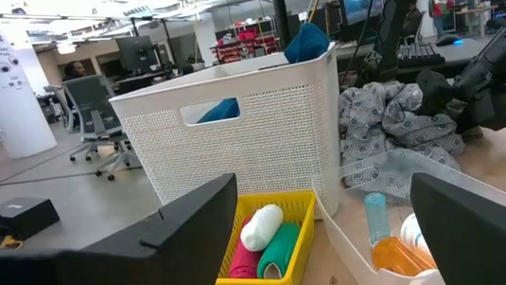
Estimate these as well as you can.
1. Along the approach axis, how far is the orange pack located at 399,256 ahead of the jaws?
12.2 centimetres
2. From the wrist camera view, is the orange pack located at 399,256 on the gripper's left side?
no
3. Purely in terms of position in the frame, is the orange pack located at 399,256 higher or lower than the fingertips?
lower
